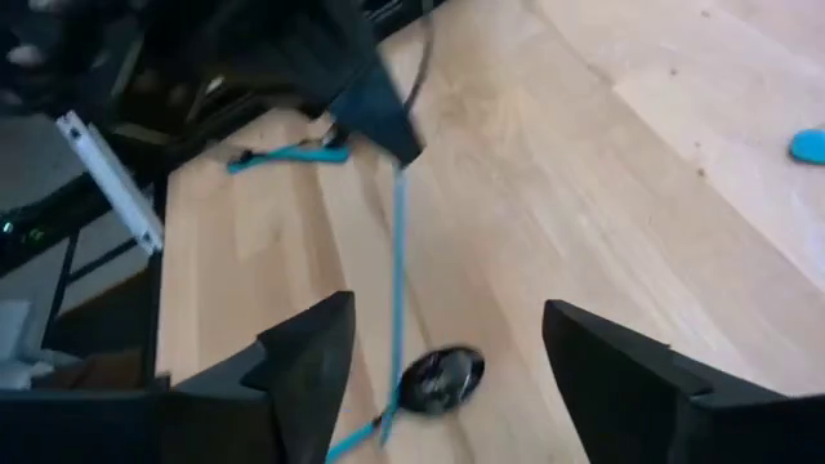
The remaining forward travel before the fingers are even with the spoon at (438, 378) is 10.1 centimetres.
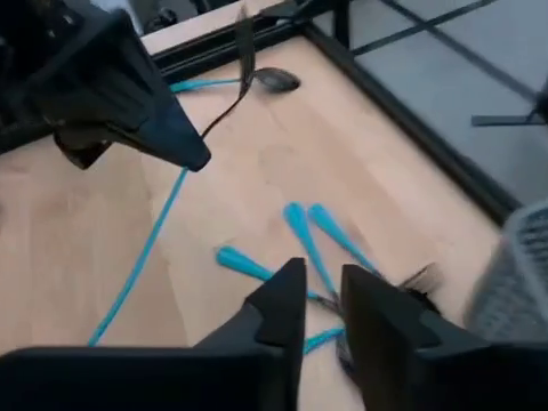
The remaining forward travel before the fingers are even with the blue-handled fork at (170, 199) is 30.2 centimetres.
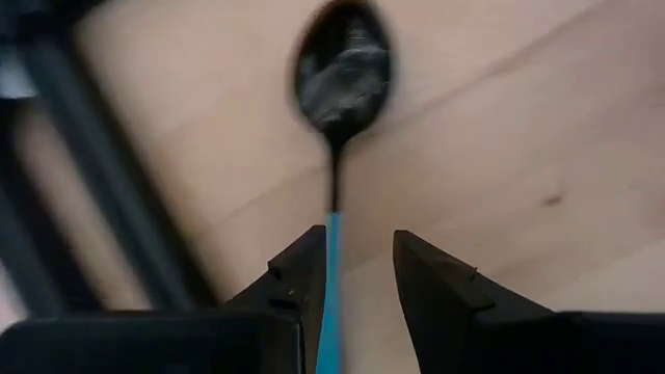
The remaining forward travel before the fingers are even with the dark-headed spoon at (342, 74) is 4.1 centimetres.
